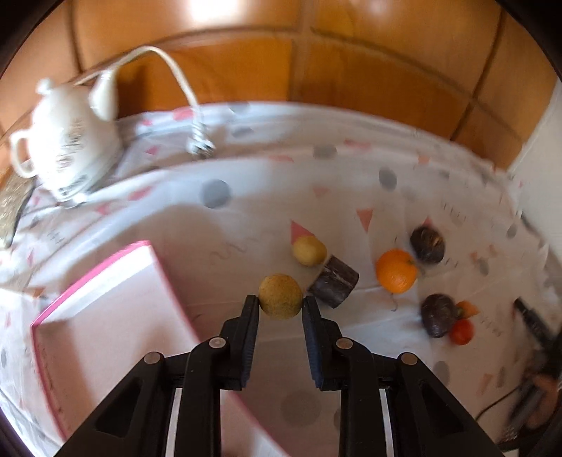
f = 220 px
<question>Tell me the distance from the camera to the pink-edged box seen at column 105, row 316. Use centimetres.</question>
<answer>about 13.9 centimeters</answer>
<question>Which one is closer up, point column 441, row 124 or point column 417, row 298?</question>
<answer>point column 417, row 298</answer>
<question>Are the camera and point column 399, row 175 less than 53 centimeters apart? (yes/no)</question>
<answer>yes</answer>
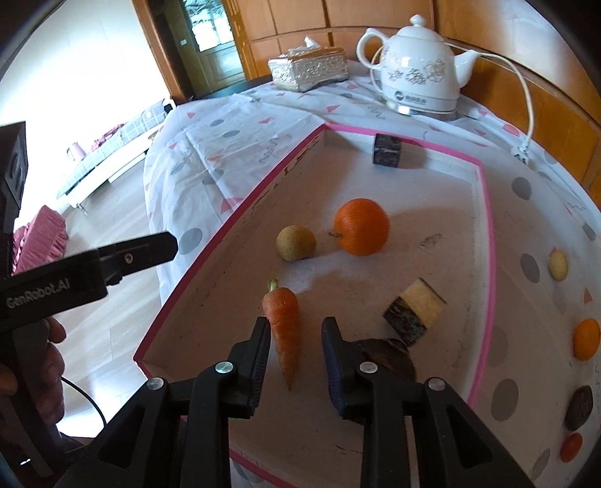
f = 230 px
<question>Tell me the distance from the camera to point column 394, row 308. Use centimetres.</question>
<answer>about 11.2 centimeters</answer>
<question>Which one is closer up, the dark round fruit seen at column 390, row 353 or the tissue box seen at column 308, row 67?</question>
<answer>the dark round fruit</answer>
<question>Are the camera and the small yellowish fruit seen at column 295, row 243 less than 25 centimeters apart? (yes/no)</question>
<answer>yes</answer>
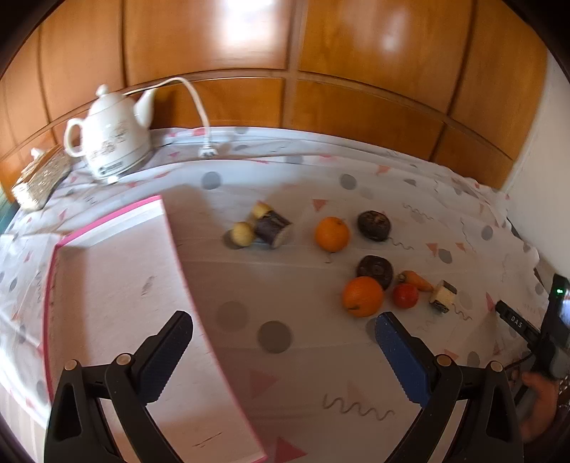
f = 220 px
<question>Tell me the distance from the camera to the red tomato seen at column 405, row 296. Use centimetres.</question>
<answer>about 20.0 centimeters</answer>
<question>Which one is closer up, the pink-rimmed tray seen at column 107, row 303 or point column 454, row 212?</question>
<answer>the pink-rimmed tray seen at column 107, row 303</answer>
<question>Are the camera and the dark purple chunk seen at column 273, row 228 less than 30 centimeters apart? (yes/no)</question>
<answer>yes</answer>
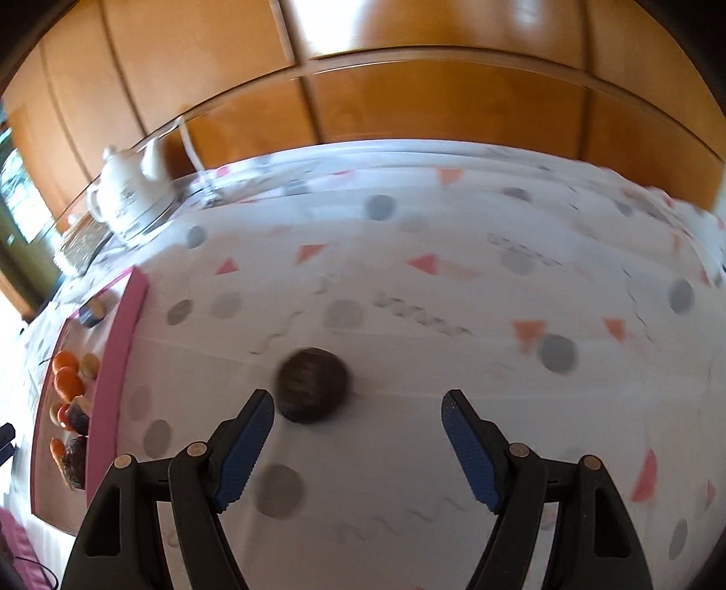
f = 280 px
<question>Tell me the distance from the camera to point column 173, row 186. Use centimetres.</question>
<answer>about 40.2 centimeters</answer>
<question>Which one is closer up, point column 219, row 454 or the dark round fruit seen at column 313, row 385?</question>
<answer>point column 219, row 454</answer>
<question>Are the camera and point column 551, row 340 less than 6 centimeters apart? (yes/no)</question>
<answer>no</answer>
